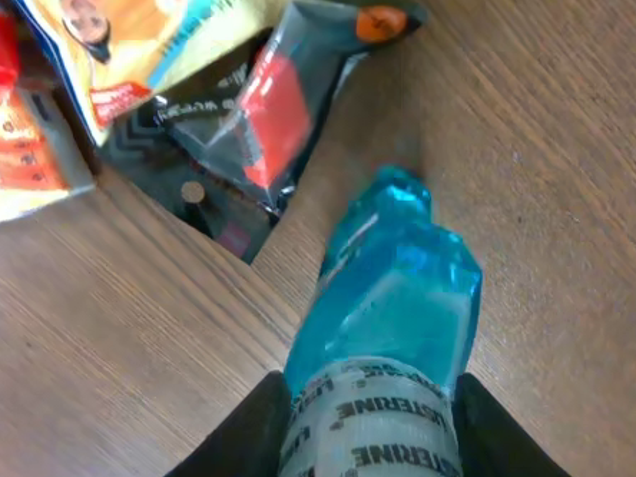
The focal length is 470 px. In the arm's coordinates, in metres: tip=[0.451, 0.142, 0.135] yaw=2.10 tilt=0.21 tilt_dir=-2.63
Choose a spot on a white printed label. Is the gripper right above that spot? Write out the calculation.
White printed label: pixel (374, 433)
Going straight down, the gripper lands at: (366, 398)
Error right in the image ≈ 0.001 m
Error up in the image ≈ 0.006 m, ignoring height (the point only appears below the landing spot because of the viewpoint)
Image right, in the arm's axes = (cos(yaw), sin(yaw)) = (cos(2.10), sin(2.10)) = (-0.505, 0.863)
Image up, in the arm's axes = (-sin(yaw), cos(yaw)) = (-0.863, -0.505)
Move = error right · image right + error up · image up = 0.001 · (-0.505, 0.863) + 0.006 · (-0.863, -0.505) = (-0.006, -0.002) m
New position = tip + move = (0.451, 0.142) + (-0.006, -0.002) = (0.445, 0.140) m
Distance to move = √((-0.006)² + (-0.002)²) = 0.006 m
Lined up (within 0.02 m)? 0.006 < 0.02, so yes
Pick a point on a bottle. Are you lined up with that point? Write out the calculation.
Bottle: pixel (393, 294)
Going straight down, the gripper lands at: (366, 398)
Error right in the image ≈ 0.007 m
Error up in the image ≈ 0.013 m
Image right, in the arm's axes = (cos(yaw), sin(yaw)) = (cos(2.10), sin(2.10)) = (-0.505, 0.863)
Image up, in the arm's axes = (-sin(yaw), cos(yaw)) = (-0.863, -0.505)
Move = error right · image right + error up · image up = 0.007 · (-0.505, 0.863) + 0.013 · (-0.863, -0.505) = (-0.015, -0.001) m
New position = tip + move = (0.451, 0.142) + (-0.015, -0.001) = (0.436, 0.141) m
Distance to move = √((-0.015)² + (-0.001)²) = 0.015 m
Lined up (within 0.02 m)? 0.015 < 0.02, so yes
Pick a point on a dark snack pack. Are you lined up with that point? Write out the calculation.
Dark snack pack: pixel (271, 115)
Going straight down, the gripper lands at: (366, 398)
Error right in the image ≈ -0.039 m
Error up in the image ≈ 0.058 m
Image right, in the arm's axes = (cos(yaw), sin(yaw)) = (cos(2.10), sin(2.10)) = (-0.505, 0.863)
Image up, in the arm's axes = (-sin(yaw), cos(yaw)) = (-0.863, -0.505)
Move = error right · image right + error up · image up = -0.039 · (-0.505, 0.863) + 0.058 · (-0.863, -0.505) = (-0.030, -0.063) m
New position = tip + move = (0.451, 0.142) + (-0.030, -0.063) = (0.421, 0.079) m
Distance to move = √((-0.030)² + (-0.063)²) = 0.070 m
Lined up (within 0.02 m)? 0.070 ≥ 0.02, so no
